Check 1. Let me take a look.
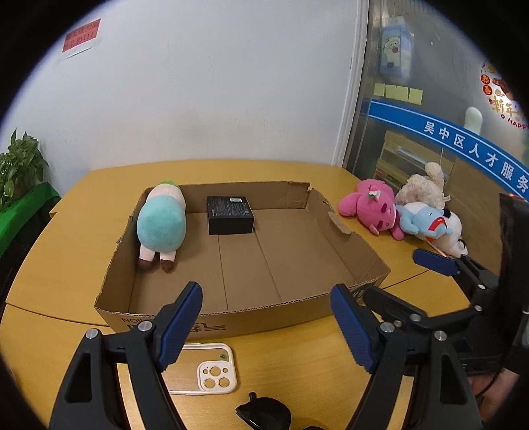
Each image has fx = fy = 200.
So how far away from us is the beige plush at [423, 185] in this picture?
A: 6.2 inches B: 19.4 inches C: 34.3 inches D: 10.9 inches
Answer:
B: 19.4 inches
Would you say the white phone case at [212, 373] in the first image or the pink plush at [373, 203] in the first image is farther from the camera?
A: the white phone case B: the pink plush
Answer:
B: the pink plush
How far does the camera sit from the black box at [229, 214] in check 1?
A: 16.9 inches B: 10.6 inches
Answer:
A: 16.9 inches
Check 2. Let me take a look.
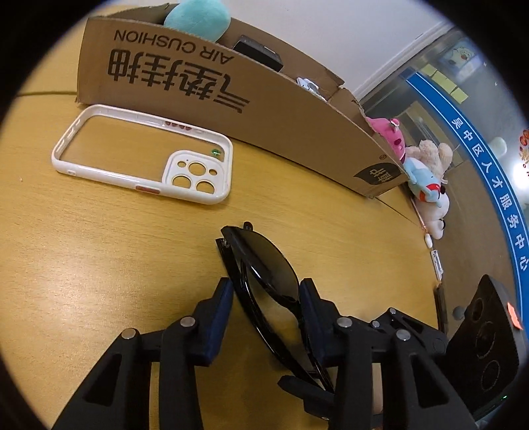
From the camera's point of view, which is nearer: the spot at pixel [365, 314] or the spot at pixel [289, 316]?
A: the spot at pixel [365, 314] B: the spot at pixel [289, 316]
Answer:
B: the spot at pixel [289, 316]
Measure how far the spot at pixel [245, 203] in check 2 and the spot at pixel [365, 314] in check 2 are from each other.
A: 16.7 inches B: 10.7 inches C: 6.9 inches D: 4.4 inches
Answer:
C: 6.9 inches
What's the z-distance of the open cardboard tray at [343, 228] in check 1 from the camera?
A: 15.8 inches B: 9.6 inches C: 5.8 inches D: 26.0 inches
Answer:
A: 15.8 inches
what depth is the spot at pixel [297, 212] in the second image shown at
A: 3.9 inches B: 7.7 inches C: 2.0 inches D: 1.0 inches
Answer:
B: 7.7 inches
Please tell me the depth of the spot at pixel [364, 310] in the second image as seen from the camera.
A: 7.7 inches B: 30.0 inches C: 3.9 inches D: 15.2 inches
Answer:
A: 7.7 inches
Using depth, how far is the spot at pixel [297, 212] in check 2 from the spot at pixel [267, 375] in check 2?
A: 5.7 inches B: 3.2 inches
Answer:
A: 5.7 inches
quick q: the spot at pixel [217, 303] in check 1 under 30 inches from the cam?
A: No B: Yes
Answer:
B: Yes
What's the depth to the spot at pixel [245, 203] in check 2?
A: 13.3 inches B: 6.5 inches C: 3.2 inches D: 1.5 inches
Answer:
B: 6.5 inches
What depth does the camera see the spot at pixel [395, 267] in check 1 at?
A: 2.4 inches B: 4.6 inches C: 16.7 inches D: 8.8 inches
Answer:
C: 16.7 inches
